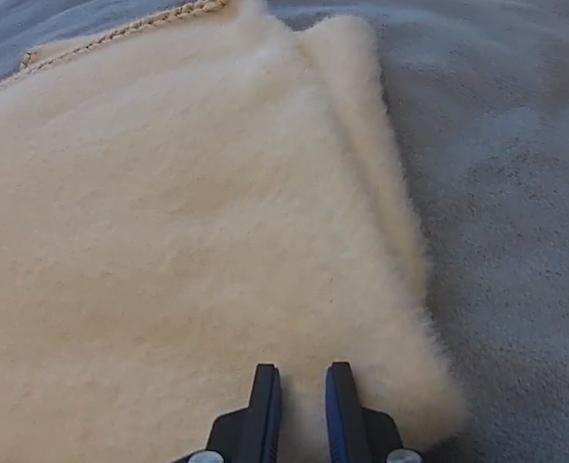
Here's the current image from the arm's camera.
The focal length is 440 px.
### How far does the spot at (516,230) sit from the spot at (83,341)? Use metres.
0.159 metres

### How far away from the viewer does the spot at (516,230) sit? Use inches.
5.9 inches

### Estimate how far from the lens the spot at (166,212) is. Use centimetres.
15.5 centimetres

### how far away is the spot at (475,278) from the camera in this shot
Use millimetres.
143 millimetres

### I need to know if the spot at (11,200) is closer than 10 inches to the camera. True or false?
true

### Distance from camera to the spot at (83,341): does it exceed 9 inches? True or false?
false

